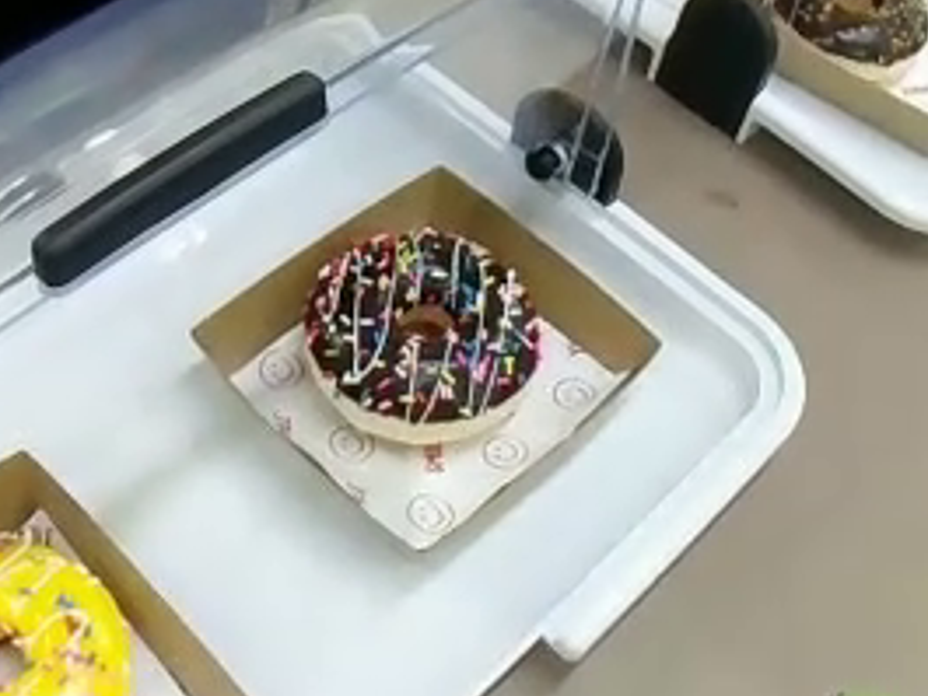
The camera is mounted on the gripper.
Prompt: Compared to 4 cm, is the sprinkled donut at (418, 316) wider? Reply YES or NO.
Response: YES

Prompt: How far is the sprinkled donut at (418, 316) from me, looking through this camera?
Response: Roughly 50.2 cm from the viewpoint.

